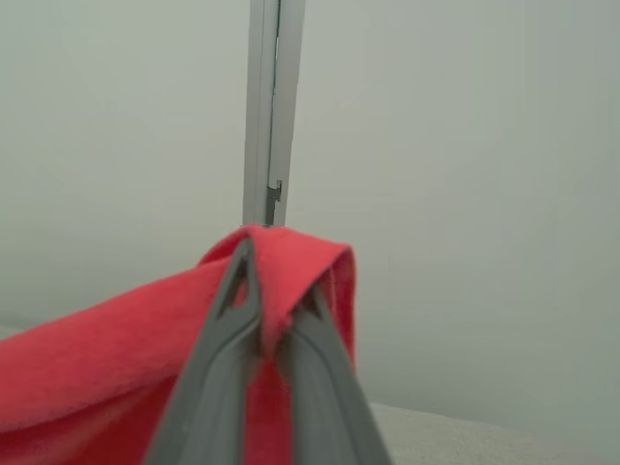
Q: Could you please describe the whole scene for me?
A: A gripper with grey fingers reaches in from the bottom of the view and pinches a piece of soft fabric, which drapes away to the lower left. Behind it are plain, pale panels with upright metal strips running down from the top. A light, flat surface is visible along the lower right.
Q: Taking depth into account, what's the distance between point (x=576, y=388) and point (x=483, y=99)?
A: 483 millimeters
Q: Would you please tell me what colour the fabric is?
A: The fabric is red.
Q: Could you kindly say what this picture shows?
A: It shows a gripper holding a piece of cloth in front of a pale, panelled background.
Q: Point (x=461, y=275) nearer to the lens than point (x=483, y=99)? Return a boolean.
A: False
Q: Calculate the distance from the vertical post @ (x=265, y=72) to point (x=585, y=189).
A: 447 millimeters
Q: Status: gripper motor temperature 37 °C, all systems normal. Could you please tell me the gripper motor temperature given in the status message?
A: The gripper motor temperature is 37 °C.
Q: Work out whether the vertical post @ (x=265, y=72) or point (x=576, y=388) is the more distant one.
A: Point (x=576, y=388)
